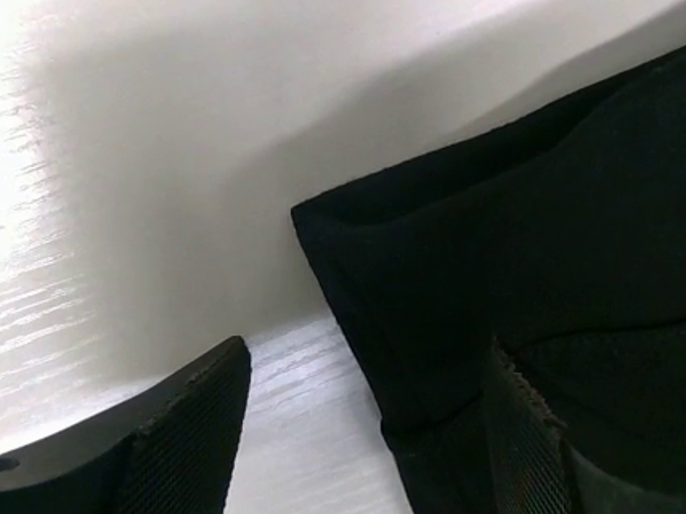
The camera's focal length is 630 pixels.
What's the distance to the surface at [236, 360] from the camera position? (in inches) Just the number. 5.3
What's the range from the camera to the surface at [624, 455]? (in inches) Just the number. 3.0
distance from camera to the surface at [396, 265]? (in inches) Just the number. 5.8
